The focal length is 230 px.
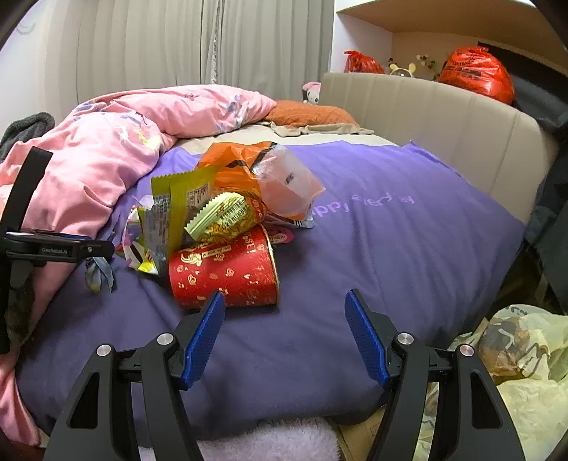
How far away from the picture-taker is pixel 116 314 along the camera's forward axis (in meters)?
0.166

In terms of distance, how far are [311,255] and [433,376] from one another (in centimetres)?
19.7

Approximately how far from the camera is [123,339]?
14.7cm

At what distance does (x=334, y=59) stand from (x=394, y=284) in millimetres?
1681

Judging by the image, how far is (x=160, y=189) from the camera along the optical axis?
0.451ft

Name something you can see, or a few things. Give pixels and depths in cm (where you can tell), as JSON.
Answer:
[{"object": "beige headboard", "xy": [442, 126], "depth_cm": 63.6}, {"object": "yellowish plastic bag", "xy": [523, 357]}, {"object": "red paper cup", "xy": [226, 273], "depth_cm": 16.5}]

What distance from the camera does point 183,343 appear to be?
7.3cm

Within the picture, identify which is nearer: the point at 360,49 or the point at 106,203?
the point at 106,203

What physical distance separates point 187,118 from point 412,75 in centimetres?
135.2

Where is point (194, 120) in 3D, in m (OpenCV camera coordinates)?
(-0.300, -0.372, 0.655)

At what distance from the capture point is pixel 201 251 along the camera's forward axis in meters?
0.173

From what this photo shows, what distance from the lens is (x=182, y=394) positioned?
12.1 cm

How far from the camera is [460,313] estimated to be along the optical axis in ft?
0.633

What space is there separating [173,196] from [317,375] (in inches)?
6.66

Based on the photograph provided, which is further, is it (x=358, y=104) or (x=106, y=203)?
(x=358, y=104)

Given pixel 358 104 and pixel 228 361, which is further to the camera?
pixel 358 104

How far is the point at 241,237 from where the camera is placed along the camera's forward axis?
0.183m

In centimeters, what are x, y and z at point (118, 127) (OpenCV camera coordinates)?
(-36.5, -23.1, 36.2)
